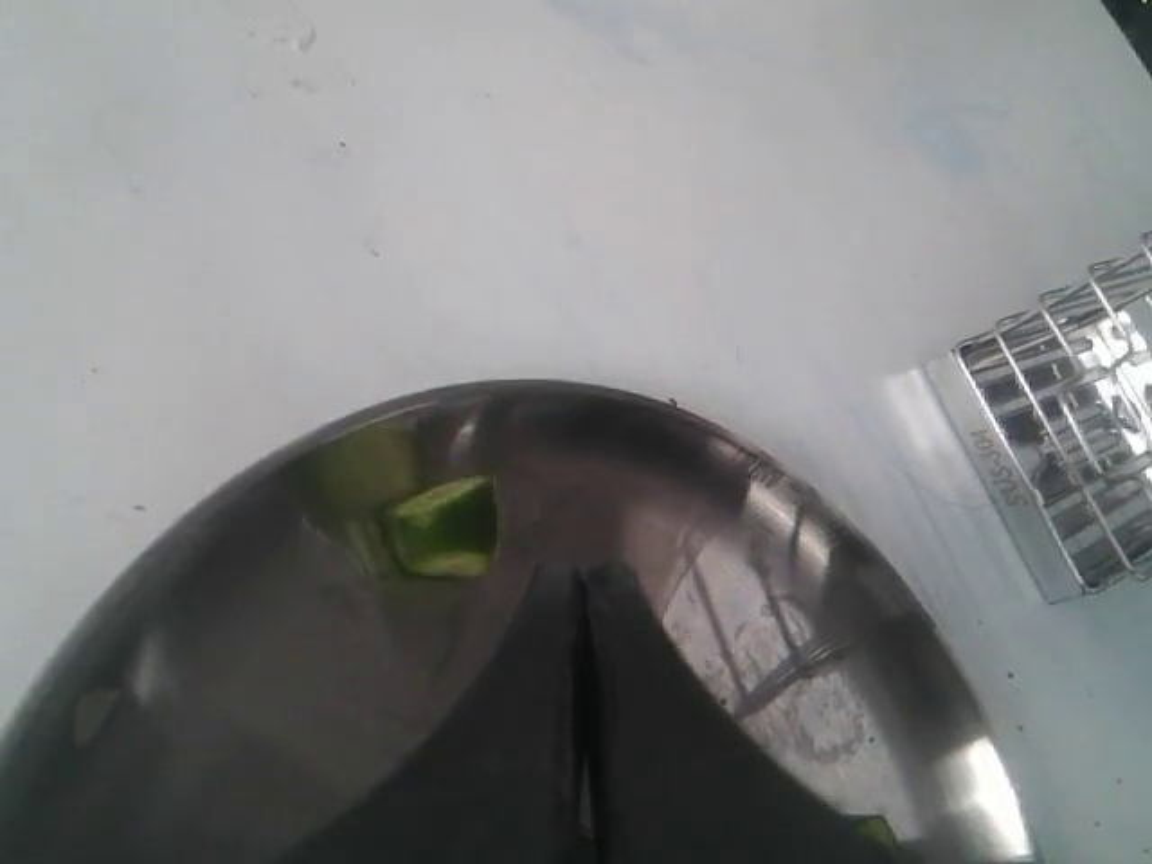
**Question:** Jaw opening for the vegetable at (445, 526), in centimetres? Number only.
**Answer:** 3

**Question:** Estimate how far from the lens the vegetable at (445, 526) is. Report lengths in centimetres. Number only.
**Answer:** 23

